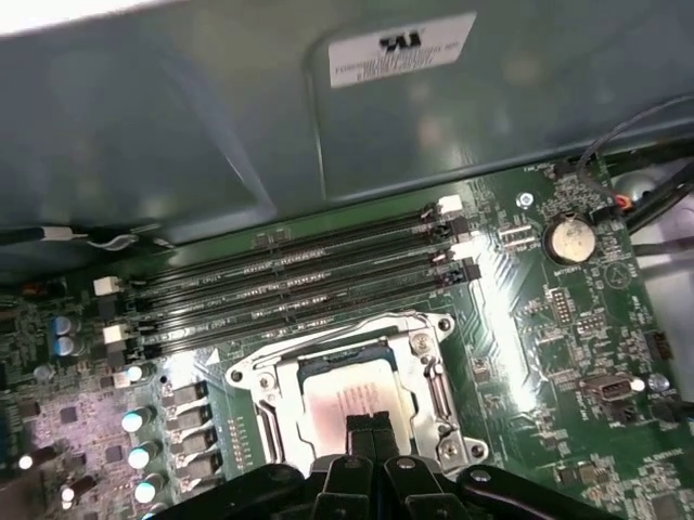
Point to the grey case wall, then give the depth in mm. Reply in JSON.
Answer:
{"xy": [326, 108], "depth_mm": 108}

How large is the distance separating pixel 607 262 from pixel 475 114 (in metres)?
0.11

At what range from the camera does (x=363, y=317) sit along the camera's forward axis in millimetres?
191

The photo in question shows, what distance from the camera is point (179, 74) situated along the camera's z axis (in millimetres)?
81

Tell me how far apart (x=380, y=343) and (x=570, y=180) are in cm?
11.9

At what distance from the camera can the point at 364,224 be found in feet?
0.64

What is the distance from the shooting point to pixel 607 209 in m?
0.19

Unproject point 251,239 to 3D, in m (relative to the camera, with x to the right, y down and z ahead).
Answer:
(-0.042, -0.011, 0.194)

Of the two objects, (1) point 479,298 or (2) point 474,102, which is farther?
(1) point 479,298

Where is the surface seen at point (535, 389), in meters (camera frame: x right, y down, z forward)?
(0.085, 0.056, 0.190)

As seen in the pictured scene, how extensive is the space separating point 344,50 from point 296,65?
0.01m

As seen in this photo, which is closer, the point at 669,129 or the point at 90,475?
the point at 90,475

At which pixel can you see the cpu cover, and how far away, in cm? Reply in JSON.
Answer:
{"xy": [428, 374], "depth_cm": 18.4}

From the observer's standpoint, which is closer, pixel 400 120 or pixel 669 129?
pixel 400 120

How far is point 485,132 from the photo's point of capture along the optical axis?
152 mm

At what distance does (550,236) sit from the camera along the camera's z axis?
194 mm

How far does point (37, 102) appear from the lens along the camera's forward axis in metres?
0.08

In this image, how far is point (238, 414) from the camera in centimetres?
18.6

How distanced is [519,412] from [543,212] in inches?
3.60
